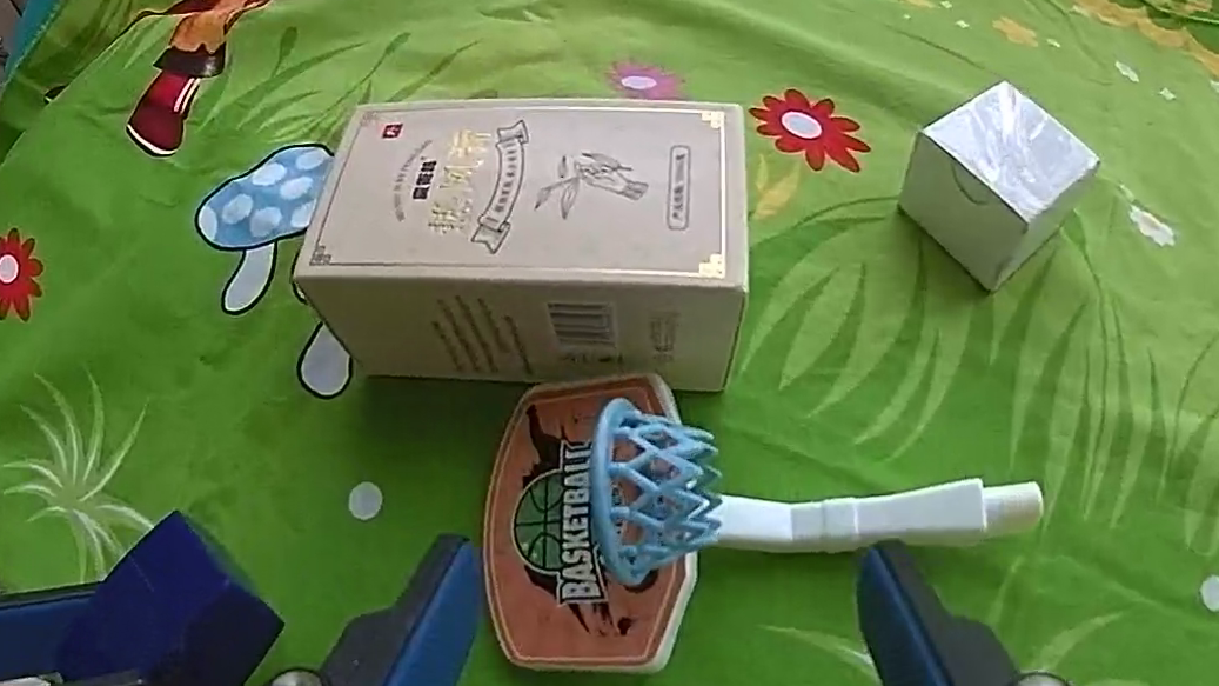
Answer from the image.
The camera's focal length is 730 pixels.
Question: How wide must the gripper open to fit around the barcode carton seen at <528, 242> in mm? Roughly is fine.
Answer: Around 67 mm

